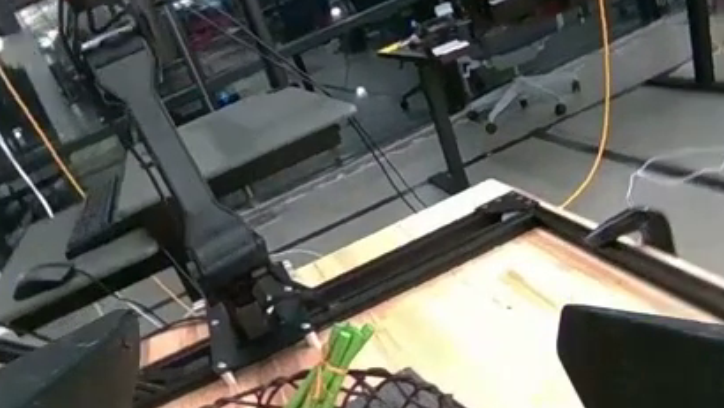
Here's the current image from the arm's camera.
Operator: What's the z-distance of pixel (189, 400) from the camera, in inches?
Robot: Around 25.1 inches.
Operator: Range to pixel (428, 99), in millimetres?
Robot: Roughly 2796 millimetres.
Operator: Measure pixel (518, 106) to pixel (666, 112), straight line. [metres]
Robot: Close to 0.915 metres.
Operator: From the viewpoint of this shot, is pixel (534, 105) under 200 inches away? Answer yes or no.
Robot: yes
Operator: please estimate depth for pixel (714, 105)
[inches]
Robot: 118.9 inches.
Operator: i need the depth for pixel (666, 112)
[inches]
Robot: Roughly 123.0 inches.
